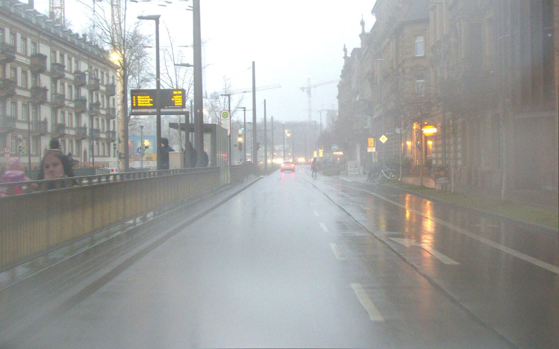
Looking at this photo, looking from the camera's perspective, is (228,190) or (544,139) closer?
(228,190)

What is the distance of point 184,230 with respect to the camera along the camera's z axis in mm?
20157

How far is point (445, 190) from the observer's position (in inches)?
1772

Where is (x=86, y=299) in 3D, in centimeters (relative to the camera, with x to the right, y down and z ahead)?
(-199, 133, 1041)

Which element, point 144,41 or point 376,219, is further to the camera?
point 376,219

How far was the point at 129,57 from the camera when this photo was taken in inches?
859

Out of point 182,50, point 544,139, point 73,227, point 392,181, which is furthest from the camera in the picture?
point 392,181

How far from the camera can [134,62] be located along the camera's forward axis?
2161 cm

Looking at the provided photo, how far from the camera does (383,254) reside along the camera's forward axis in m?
70.9

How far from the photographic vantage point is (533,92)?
38462 mm

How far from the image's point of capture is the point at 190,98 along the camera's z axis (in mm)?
30314

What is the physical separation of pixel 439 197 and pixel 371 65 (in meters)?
31.1

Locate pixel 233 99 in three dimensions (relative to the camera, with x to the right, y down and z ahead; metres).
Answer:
(-2.38, -3.85, 53.60)

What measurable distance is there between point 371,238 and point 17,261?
63.1 m

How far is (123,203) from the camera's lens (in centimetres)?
1644

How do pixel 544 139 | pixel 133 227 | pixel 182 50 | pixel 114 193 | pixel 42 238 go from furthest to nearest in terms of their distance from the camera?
pixel 544 139 → pixel 182 50 → pixel 133 227 → pixel 114 193 → pixel 42 238

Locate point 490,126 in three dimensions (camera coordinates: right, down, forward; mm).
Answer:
(10524, -2185, 49386)

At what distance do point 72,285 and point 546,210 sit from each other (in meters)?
19.6

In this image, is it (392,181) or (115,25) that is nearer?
(115,25)

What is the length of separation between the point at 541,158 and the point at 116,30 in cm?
2720

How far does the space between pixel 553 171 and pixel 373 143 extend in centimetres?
3339

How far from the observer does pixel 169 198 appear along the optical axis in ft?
74.5

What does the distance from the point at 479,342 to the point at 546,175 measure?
1457 inches
